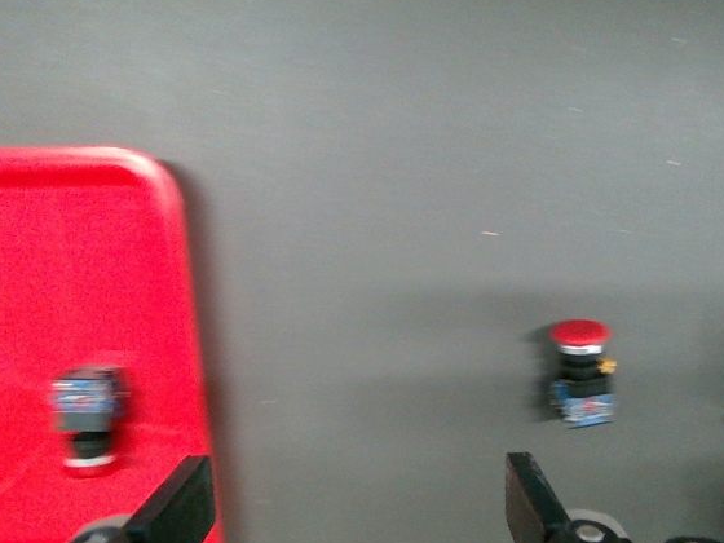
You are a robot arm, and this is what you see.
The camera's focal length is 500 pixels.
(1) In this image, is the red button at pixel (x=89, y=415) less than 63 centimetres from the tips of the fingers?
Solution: yes
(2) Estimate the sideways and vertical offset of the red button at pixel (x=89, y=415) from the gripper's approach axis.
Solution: left 19.8 centimetres, down 3.4 centimetres
